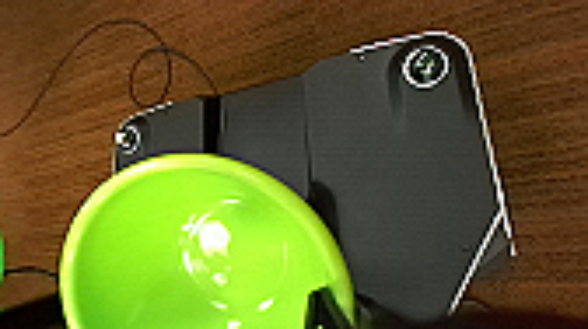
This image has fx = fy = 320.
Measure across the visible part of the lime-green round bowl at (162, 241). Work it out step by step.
True size ≈ 12.2 cm
Edge pixels: (68, 241), (330, 241)
Size in pixels = 330 - 68 = 262 px
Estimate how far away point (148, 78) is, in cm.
85.8
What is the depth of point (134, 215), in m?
0.162
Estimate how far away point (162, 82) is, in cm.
83.6
